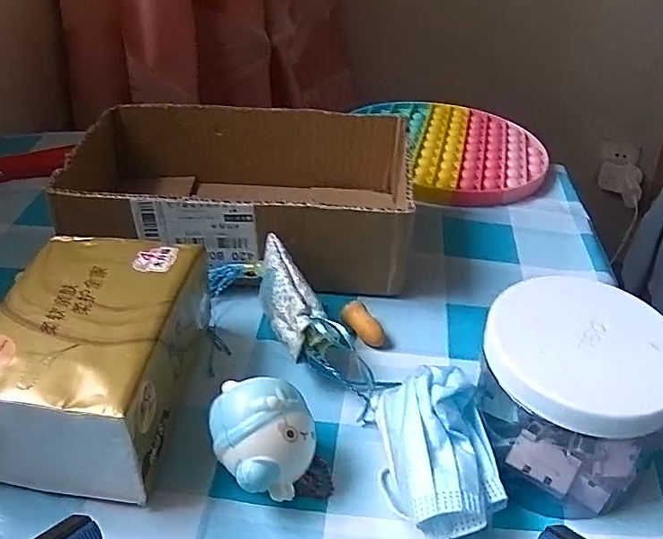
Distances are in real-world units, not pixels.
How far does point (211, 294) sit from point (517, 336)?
19.9cm

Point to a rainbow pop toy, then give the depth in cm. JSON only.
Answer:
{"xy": [470, 156], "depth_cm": 58.8}

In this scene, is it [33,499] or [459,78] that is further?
[459,78]

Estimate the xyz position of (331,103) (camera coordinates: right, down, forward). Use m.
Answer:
(0.000, -0.297, 1.177)

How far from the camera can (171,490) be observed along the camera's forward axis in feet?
0.96

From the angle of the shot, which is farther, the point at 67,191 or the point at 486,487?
the point at 67,191

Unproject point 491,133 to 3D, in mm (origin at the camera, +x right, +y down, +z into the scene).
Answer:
(154, -135, 632)

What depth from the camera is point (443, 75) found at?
124.3 cm

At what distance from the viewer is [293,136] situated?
1.641ft

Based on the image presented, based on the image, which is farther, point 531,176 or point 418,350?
point 531,176

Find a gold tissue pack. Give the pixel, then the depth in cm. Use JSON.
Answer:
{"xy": [84, 358], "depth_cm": 27.7}

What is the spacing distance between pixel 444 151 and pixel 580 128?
80.3cm

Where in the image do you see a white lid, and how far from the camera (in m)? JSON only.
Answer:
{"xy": [583, 376], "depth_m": 0.266}

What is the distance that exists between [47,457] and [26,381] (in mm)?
37

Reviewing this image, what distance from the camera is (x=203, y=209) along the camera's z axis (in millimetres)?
391

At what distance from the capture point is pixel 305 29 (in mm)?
1037

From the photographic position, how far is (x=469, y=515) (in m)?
0.26

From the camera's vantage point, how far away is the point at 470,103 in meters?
1.27

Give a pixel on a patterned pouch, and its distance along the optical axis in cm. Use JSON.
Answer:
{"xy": [295, 295], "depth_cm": 35.4}

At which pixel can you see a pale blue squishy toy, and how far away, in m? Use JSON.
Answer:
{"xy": [265, 435], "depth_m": 0.274}

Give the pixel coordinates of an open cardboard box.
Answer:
[237,196]

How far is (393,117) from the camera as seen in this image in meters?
0.49

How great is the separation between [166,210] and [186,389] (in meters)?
0.11
